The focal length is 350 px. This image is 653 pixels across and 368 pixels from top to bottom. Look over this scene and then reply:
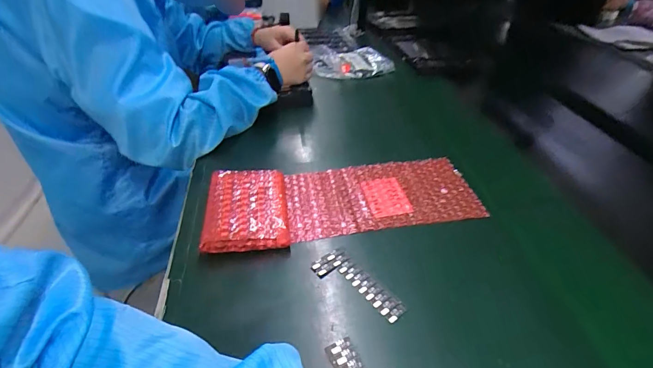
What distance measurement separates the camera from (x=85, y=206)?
0.655m

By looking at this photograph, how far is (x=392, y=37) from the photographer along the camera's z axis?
3.297 ft

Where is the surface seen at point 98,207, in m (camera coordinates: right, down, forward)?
(-0.420, 0.044, 0.652)

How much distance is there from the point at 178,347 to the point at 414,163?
14.97 inches

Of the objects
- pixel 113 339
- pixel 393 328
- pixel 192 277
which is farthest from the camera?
pixel 192 277

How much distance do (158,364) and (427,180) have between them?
37.5cm

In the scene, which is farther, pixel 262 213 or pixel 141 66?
pixel 141 66

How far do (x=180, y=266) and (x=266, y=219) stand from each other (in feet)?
0.336

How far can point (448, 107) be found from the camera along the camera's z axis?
1103mm

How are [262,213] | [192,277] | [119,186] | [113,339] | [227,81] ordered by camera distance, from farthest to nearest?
[119,186], [227,81], [262,213], [192,277], [113,339]

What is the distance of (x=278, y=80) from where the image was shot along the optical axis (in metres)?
0.626

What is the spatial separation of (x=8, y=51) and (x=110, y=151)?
0.603 feet

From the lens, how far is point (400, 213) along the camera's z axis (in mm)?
434

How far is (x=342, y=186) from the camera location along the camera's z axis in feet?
1.550

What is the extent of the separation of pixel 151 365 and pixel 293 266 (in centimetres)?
16.5

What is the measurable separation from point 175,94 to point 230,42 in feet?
1.224

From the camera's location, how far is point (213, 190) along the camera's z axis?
1.423ft

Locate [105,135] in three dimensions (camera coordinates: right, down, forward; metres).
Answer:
(-0.347, -0.076, 0.557)

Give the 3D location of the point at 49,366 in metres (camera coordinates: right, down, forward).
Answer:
(-0.194, 0.128, 0.247)

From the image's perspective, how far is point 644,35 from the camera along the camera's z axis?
3.425ft

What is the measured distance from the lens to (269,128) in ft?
2.049

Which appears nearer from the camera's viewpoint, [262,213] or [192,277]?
[192,277]
